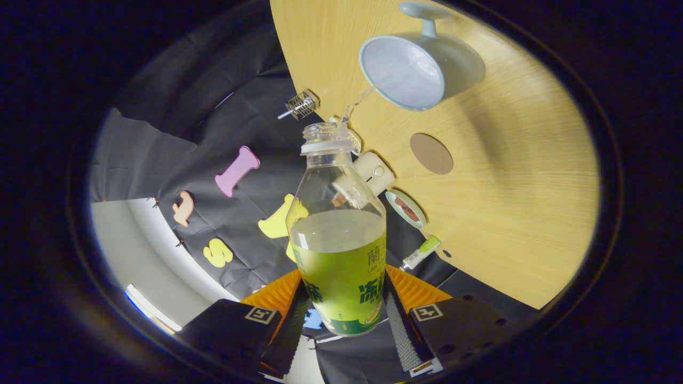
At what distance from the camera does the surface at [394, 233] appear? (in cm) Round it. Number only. 79
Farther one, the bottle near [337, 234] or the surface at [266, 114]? surface at [266, 114]
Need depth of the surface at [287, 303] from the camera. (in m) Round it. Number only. 0.07
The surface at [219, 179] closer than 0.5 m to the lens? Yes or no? no
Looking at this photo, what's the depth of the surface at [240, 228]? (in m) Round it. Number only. 0.79
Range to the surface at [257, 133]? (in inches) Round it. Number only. 28
